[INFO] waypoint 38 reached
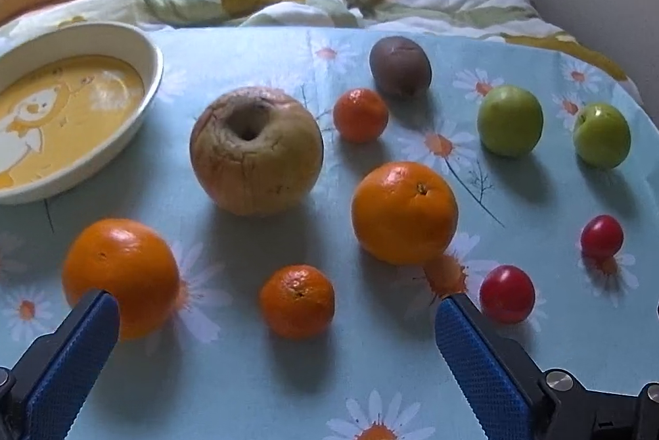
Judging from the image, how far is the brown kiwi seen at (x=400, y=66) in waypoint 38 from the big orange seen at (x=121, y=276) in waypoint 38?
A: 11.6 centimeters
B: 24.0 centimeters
B: 24.0 centimeters
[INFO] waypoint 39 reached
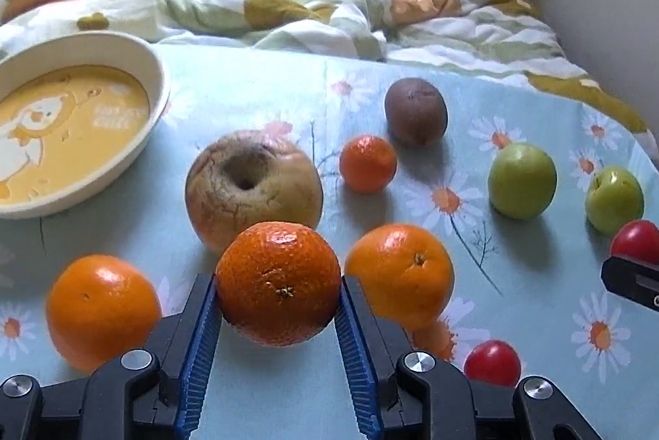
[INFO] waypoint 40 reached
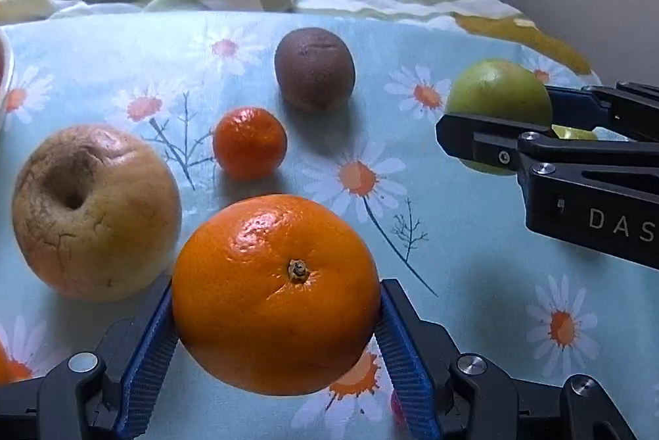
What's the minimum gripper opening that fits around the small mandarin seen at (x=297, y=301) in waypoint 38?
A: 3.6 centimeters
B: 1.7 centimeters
A: 3.6 centimeters
